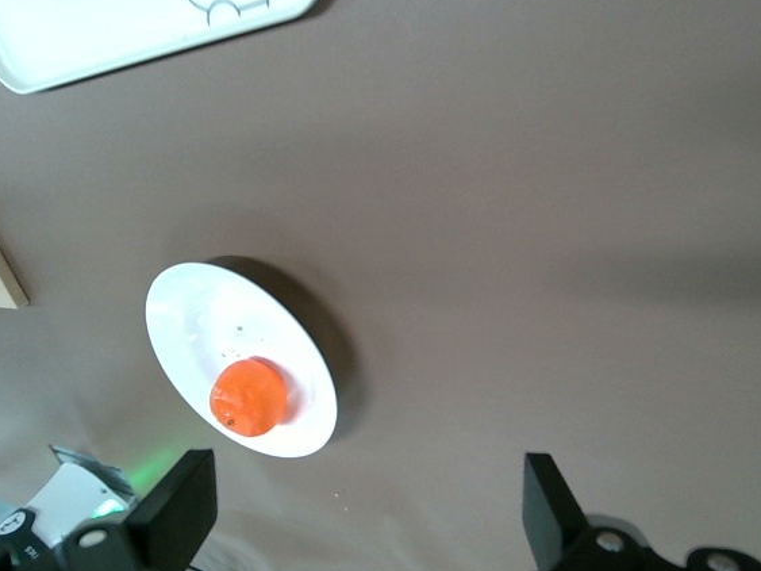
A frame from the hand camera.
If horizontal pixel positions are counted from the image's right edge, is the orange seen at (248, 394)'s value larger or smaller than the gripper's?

Larger.

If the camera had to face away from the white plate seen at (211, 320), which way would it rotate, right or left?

Right.

